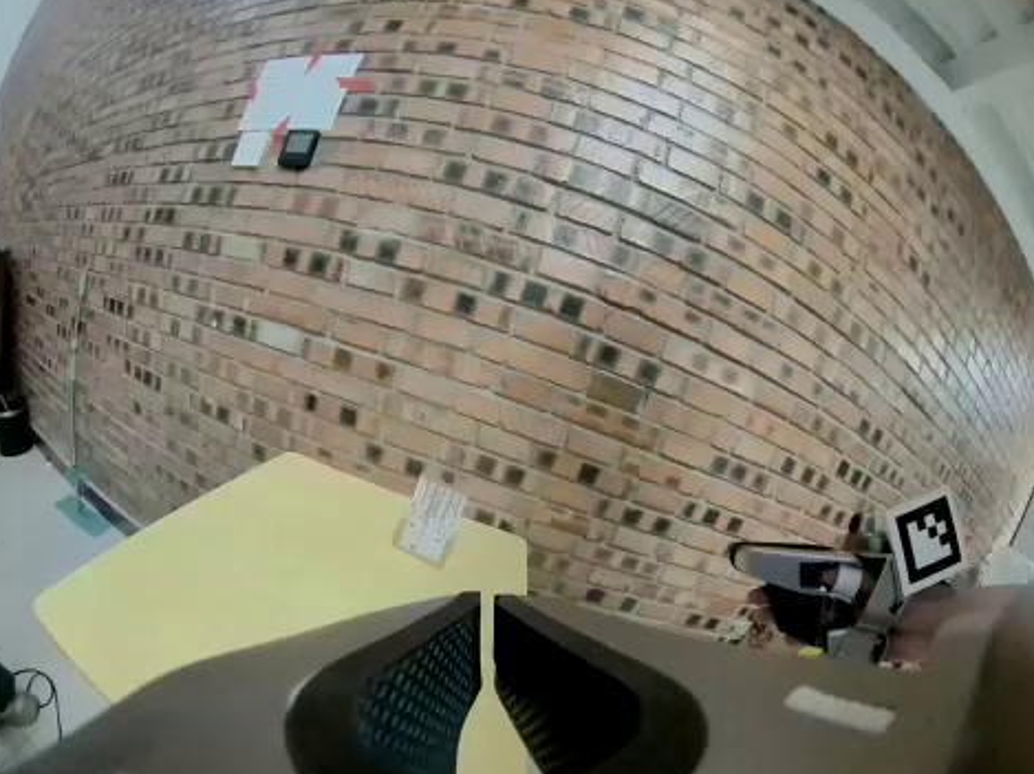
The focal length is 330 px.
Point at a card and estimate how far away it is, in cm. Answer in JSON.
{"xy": [431, 517], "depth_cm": 57.5}
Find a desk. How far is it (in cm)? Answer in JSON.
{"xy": [239, 576], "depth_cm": 38.3}
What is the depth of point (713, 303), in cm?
56.6
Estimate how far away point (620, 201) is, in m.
0.533
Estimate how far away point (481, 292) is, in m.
0.611
